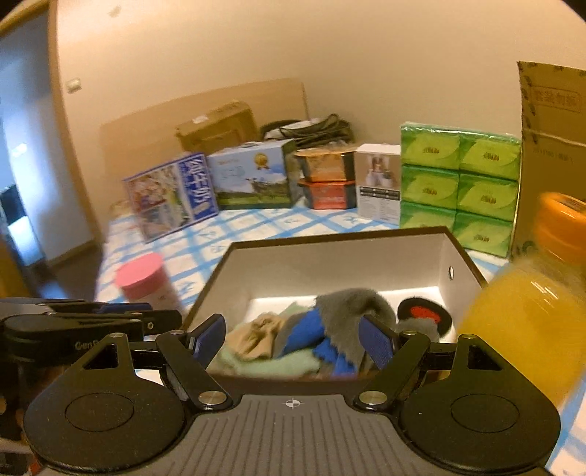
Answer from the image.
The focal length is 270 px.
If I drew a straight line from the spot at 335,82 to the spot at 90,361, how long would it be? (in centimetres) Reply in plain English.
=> The estimated distance from the spot at 90,361 to the spot at 335,82 is 169.5 cm.
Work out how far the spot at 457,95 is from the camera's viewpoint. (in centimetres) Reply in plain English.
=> The depth at the spot at 457,95 is 81.5 cm.
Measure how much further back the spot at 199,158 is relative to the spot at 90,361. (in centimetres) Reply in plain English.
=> The depth of the spot at 199,158 minus the depth of the spot at 90,361 comes out to 74.9 cm.
